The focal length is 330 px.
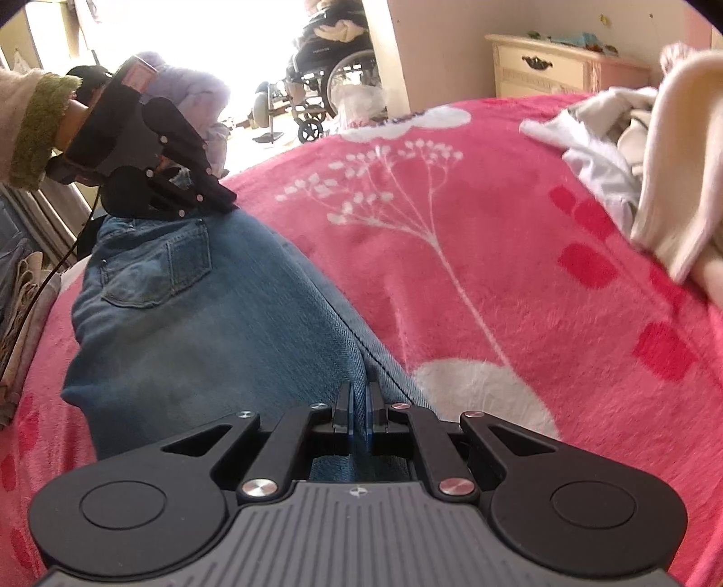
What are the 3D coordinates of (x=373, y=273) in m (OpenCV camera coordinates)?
(0.010, -0.024, 0.232)

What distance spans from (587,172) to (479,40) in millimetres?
1307

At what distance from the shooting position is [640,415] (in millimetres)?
127

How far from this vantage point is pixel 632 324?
0.535 feet

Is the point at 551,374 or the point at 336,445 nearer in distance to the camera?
the point at 336,445

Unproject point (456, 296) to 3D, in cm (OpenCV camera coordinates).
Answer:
(6.1, -0.7, 20.6)

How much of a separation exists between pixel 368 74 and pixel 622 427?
1.750 m

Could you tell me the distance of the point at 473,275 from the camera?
0.216m

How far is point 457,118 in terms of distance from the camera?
0.403 metres

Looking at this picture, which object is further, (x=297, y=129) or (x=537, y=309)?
(x=297, y=129)

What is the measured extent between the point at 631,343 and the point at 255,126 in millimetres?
2175

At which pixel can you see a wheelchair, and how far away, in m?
[329, 76], 1.411 m

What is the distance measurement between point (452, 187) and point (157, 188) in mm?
267

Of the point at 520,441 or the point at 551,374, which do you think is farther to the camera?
the point at 551,374

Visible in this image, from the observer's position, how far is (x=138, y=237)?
0.276 m

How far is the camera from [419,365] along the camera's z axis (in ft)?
0.584

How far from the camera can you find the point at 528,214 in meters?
0.247

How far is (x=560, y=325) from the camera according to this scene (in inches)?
6.98
